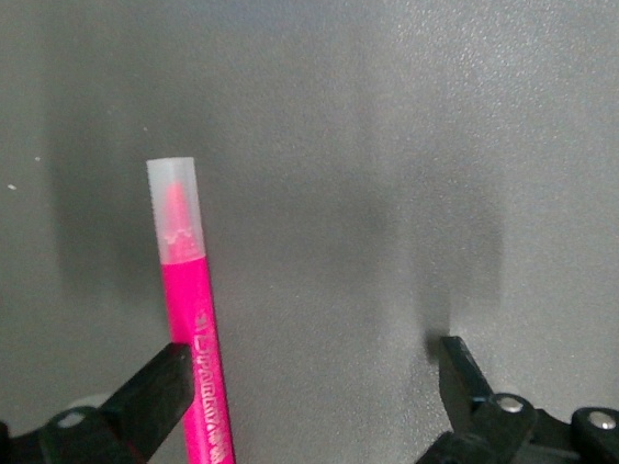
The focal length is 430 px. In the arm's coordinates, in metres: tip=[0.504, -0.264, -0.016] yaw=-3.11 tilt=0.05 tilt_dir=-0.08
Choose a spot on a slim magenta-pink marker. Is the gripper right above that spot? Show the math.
Slim magenta-pink marker: pixel (192, 320)
Going straight down, the gripper lands at: (317, 366)
Gap right in the picture ≈ -0.041 m
Gap up in the picture ≈ 0.024 m
Picture right, in the arm's axes = (cos(yaw), sin(yaw)) = (cos(-3.11), sin(-3.11)) = (-1.000, -0.032)
Picture up, in the arm's axes = (-sin(yaw), cos(yaw)) = (0.032, -1.000)
Move = gap right × picture right + gap up × picture up = -0.041 × (-1.000, -0.032) + 0.024 × (0.032, -1.000) = (0.042, -0.023) m
Target = tip + move = (0.504, -0.264) + (0.042, -0.023) = (0.546, -0.287) m
Distance to move = √(0.042² + (-0.023)²) = 0.048 m
Lined up (within 0.02 m)? 0.048 ≥ 0.02, so no
